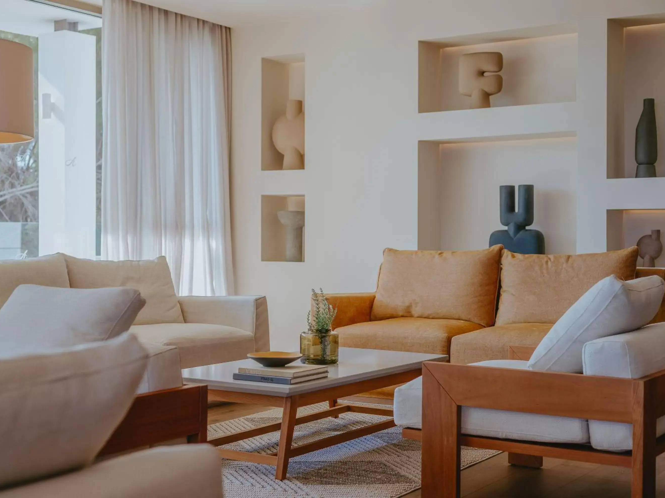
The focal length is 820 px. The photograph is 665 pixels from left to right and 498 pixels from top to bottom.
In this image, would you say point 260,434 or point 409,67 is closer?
point 260,434

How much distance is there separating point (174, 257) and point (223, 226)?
52cm

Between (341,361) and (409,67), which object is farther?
(409,67)

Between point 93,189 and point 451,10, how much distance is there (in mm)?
2686

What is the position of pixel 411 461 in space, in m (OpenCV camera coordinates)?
(0.32, 0.85, 3.30)

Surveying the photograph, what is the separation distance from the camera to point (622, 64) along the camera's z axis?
16.9ft

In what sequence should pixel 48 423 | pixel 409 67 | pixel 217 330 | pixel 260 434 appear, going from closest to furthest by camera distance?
1. pixel 48 423
2. pixel 260 434
3. pixel 217 330
4. pixel 409 67

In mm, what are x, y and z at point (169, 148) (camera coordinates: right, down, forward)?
(-1170, -726, 5874)

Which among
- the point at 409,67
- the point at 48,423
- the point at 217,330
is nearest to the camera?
the point at 48,423

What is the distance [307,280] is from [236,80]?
1.68 meters

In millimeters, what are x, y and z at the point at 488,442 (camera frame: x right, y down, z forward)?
(479, 595, 2523)

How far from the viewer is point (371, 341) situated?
4.43m

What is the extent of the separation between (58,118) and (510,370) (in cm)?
386

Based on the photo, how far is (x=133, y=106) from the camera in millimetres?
5591

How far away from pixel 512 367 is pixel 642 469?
0.58m

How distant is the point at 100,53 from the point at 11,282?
7.20 ft

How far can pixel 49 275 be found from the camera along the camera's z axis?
13.6ft

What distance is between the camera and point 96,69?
5.55 metres

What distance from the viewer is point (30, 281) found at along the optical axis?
13.4ft

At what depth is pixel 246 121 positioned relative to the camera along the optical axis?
6309mm

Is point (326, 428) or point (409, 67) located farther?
point (409, 67)

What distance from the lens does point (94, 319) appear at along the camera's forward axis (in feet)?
6.55

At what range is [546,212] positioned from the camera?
5469mm
